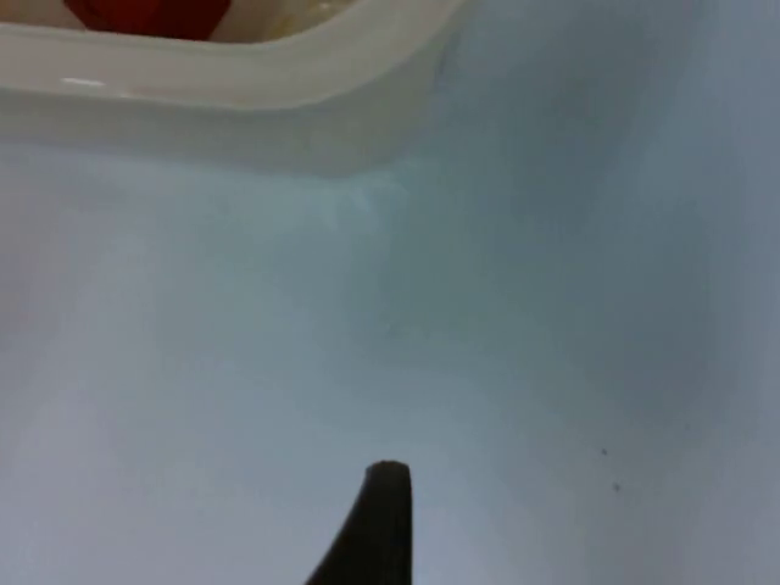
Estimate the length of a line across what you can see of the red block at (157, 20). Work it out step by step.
Physical size ≈ 6.7 cm
Edge pixels: (82, 20), (221, 20)
Size in pixels = 221 - 82 = 139 px
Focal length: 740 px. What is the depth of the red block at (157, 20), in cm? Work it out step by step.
Distance = focal length × physical size / size in pixels = 740 × 6.7 / 139 = 35.7 cm
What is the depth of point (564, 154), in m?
0.35
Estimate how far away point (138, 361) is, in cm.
35.6
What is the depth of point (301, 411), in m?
0.35
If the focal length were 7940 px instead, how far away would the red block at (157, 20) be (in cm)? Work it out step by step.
Distance = focal length × physical size / size in pixels = 7940 × 6.7 / 139 = 382.7 cm
